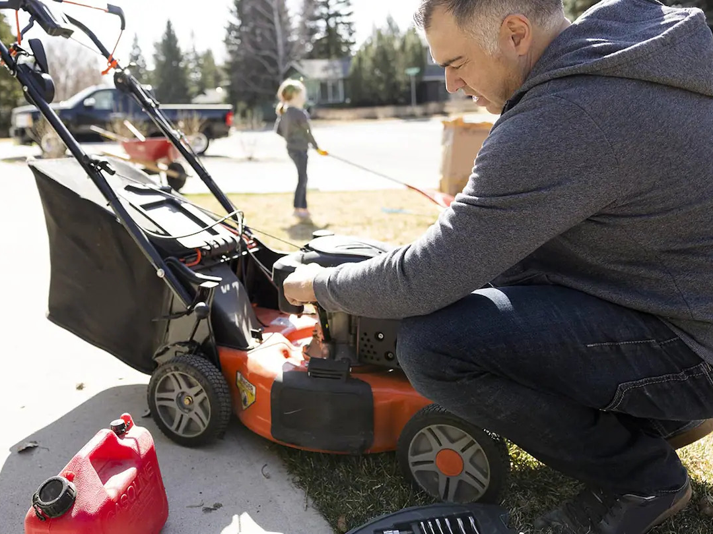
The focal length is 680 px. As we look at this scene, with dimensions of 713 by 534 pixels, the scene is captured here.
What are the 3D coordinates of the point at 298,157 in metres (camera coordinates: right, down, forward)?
(-0.61, -1.15, 7.13)

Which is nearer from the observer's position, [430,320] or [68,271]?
[430,320]

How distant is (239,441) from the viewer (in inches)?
93.1

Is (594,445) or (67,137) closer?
(594,445)

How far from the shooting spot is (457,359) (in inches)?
63.2

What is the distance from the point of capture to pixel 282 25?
4161 centimetres

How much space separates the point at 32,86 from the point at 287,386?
4.62 ft

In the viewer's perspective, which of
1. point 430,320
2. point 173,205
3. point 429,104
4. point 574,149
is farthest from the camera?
point 429,104

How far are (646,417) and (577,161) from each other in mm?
719

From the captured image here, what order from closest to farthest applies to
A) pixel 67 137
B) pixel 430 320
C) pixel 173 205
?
pixel 430 320
pixel 67 137
pixel 173 205

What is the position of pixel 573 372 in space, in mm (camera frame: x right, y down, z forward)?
(492, 240, 1576)

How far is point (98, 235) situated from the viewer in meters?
2.45

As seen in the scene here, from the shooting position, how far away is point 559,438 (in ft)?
5.43

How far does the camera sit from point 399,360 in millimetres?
1704

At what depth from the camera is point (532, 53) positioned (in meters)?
1.54

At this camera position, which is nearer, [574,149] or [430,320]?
[574,149]

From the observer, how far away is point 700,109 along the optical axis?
1.44 m

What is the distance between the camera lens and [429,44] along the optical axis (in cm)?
164

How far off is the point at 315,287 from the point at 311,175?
30.4 feet

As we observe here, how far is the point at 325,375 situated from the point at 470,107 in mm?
38397

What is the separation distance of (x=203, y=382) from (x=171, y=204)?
88 centimetres

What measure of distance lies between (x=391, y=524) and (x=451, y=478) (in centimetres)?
26

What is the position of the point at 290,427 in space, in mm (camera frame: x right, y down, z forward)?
(-206, 496, 2096)
